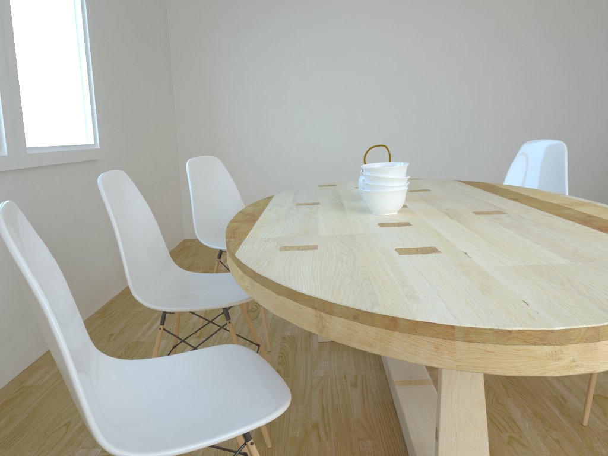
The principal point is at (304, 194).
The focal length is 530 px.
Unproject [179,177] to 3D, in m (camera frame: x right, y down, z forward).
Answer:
(-1.22, -0.17, 5.12)

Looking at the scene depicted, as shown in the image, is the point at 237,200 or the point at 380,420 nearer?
the point at 380,420

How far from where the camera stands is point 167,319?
9.61 feet

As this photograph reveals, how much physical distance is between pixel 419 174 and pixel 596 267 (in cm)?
420

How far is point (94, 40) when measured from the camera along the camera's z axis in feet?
10.8

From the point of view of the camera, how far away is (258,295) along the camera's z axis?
105 cm

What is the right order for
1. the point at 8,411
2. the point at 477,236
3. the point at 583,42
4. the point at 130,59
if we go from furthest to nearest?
the point at 583,42, the point at 130,59, the point at 8,411, the point at 477,236

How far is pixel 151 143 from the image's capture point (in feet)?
14.2

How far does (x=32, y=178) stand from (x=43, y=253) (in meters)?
1.62

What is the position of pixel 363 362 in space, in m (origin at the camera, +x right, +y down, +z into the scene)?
(0.25, 0.72, 2.27)

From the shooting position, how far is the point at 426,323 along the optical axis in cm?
74

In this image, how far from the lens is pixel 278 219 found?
1.67m

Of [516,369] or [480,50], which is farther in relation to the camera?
[480,50]

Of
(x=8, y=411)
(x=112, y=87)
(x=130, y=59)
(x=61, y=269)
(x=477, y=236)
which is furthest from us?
(x=130, y=59)

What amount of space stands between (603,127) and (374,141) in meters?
2.17

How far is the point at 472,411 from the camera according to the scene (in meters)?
1.19

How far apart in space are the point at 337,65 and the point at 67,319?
4.25 metres

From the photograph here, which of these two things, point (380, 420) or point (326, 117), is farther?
point (326, 117)

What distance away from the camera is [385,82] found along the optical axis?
5008mm

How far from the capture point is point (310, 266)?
42.1 inches

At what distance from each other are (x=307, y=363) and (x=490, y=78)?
12.1ft

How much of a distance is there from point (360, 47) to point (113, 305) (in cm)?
320

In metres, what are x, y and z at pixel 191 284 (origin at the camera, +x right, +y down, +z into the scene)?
(-0.42, 0.33, 1.96)
